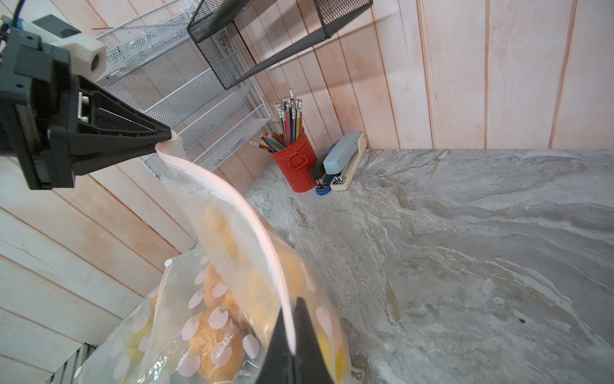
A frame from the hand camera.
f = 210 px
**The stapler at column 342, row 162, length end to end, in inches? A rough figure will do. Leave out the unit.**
5

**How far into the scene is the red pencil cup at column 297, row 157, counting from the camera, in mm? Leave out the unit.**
475

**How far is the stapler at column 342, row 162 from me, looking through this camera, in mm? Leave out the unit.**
441

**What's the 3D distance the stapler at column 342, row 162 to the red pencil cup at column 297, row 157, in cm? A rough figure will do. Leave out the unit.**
10

